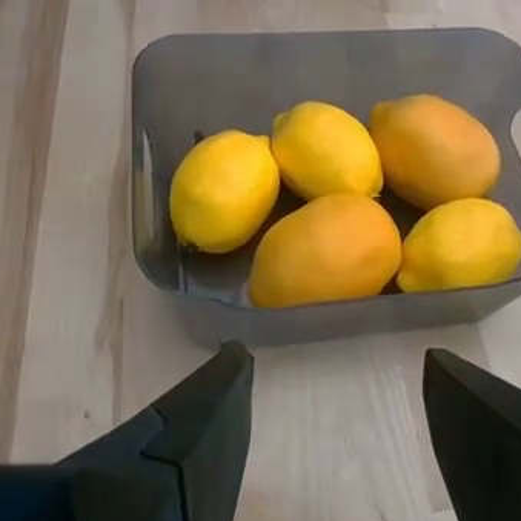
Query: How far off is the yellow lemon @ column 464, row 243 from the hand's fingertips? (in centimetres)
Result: 14.2 cm
